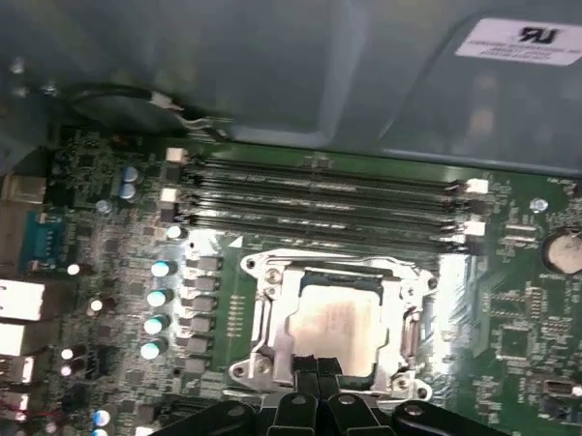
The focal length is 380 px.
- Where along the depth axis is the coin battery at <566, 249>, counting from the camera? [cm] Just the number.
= 19.5
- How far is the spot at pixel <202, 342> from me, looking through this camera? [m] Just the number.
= 0.196
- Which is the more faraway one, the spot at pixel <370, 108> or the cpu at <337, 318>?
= cpu at <337, 318>
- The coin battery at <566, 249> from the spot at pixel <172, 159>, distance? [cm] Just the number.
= 20.7
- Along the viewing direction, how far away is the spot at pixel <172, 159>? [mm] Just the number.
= 192
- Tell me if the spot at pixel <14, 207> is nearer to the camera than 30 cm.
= yes
